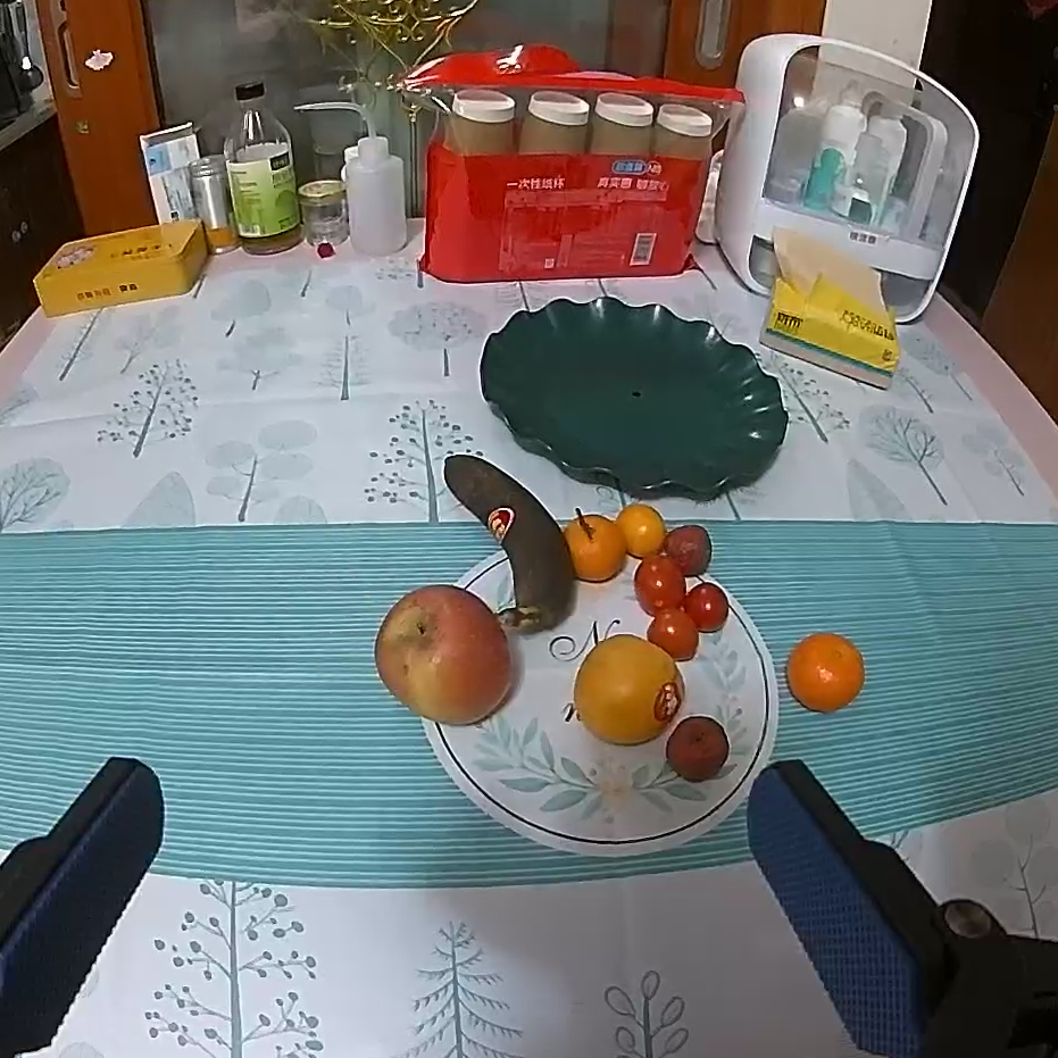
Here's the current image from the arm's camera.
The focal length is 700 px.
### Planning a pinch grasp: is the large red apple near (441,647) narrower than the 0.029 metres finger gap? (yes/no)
No.

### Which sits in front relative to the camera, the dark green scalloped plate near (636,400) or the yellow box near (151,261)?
The dark green scalloped plate.

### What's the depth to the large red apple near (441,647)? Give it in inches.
Maybe 12.9 inches.

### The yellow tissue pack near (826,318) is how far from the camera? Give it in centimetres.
It's about 55.0 centimetres away.

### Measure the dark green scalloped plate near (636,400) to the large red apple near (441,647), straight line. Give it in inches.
Around 11.9 inches, point to point.

